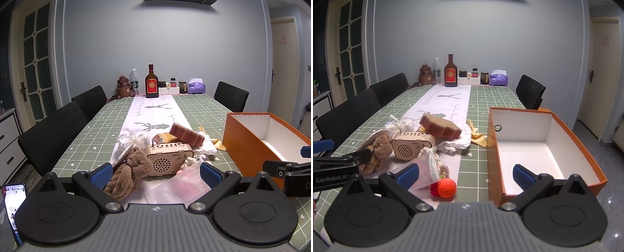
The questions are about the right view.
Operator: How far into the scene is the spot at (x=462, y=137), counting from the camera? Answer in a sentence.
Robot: The spot at (x=462, y=137) sits about 452 mm away.
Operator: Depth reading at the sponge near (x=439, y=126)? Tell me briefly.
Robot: 370 mm, roughly.
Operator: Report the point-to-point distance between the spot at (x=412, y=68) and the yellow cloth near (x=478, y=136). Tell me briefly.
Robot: Straight line: 1039 mm.
